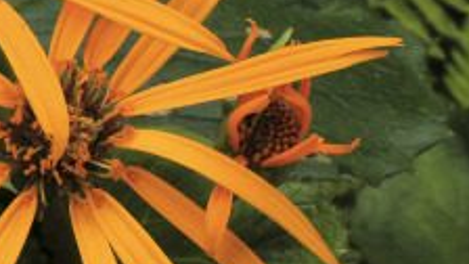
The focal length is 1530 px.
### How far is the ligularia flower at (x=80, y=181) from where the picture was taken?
21 centimeters

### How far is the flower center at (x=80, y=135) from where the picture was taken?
21 centimeters

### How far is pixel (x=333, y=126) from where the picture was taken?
24 centimeters

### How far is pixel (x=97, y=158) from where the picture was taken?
21 centimeters

